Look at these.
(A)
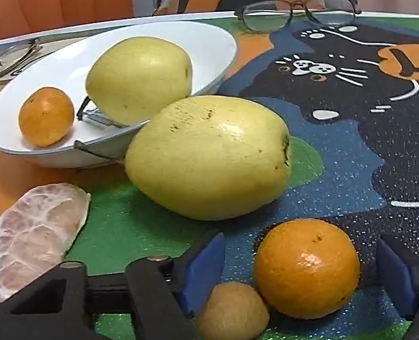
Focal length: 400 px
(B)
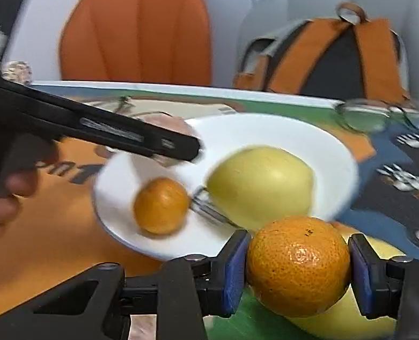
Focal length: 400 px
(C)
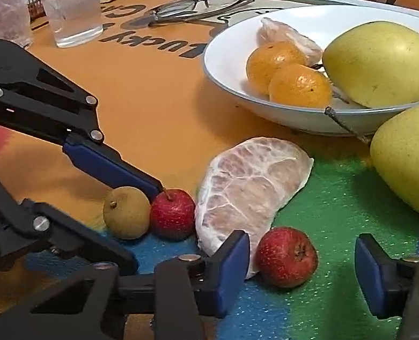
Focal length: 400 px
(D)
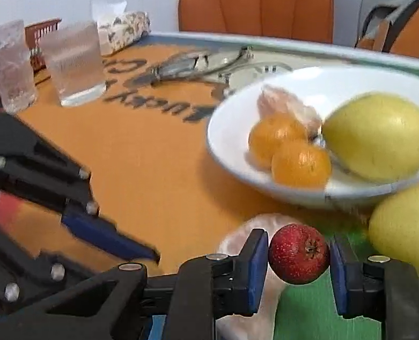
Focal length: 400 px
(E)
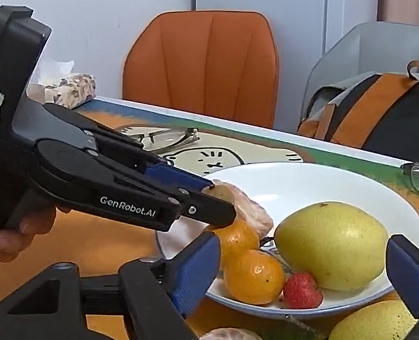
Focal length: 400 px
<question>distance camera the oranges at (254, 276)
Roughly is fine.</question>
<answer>10 inches.</answer>
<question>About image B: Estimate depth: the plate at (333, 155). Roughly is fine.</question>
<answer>12 inches.</answer>
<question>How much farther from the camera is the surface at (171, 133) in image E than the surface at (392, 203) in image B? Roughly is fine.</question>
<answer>11 inches.</answer>
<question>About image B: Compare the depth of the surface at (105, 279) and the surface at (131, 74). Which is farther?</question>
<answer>The surface at (131, 74).</answer>
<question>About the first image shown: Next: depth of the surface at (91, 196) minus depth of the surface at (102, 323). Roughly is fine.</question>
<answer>3 inches.</answer>
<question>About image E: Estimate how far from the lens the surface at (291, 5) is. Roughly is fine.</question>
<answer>43 inches.</answer>
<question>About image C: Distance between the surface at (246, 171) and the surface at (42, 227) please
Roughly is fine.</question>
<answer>4 inches.</answer>
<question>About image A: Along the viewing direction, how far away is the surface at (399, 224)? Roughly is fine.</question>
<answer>7 inches.</answer>
